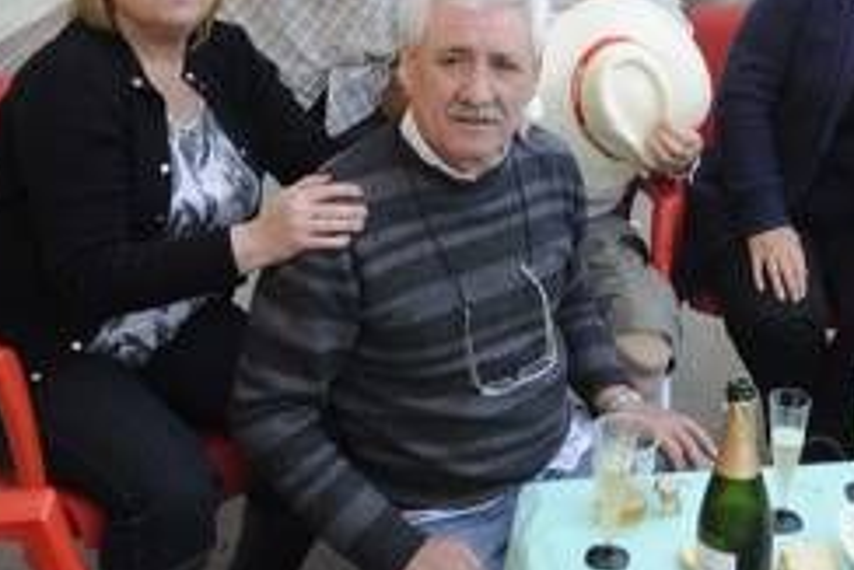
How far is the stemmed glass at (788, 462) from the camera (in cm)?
202.5
